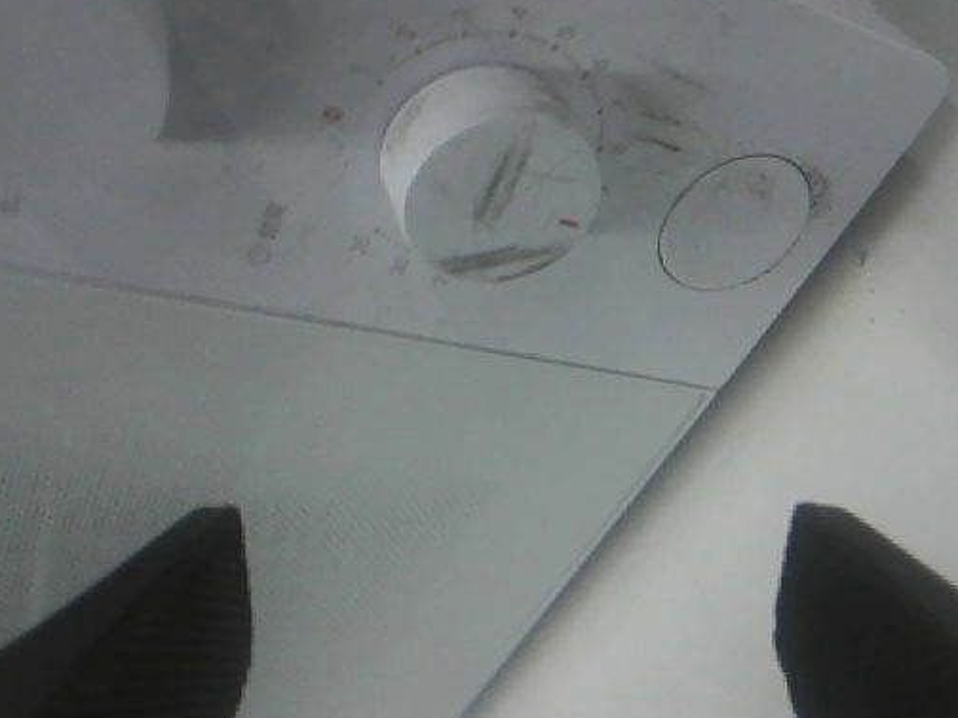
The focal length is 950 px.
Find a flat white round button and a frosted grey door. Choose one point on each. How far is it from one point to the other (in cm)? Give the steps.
Flat white round button: at (738, 225), depth ≈ 20.4 cm
Frosted grey door: at (189, 405), depth ≈ 19.8 cm
Gap in the image plane ≈ 12.2 cm
Depth gap = 20.4 - 19.8 = 0.6 cm
Total distance = √(gap in the image plane² + depth gap²) = √(12.2² + 0.6²) = 12.2 cm
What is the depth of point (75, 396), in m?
0.188
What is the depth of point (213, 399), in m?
0.199
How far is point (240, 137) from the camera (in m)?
0.160
